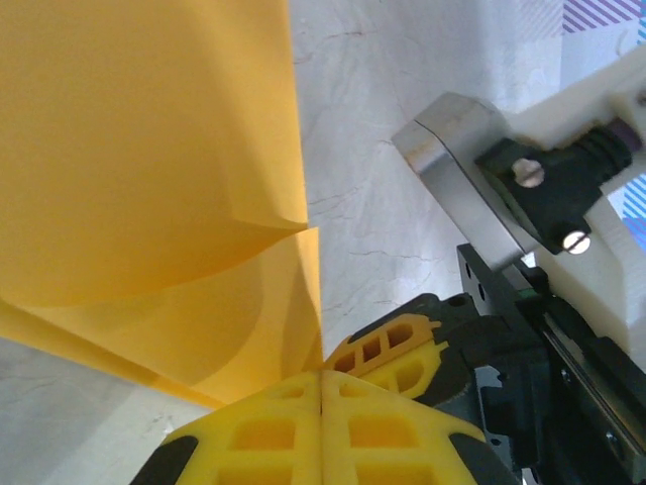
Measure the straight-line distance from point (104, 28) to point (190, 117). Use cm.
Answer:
2.7
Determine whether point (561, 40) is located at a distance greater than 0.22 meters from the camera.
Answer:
yes
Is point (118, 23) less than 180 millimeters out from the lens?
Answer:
yes
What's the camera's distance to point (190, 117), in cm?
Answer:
10.5
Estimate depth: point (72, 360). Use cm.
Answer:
8.7
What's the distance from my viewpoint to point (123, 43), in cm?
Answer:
9.0
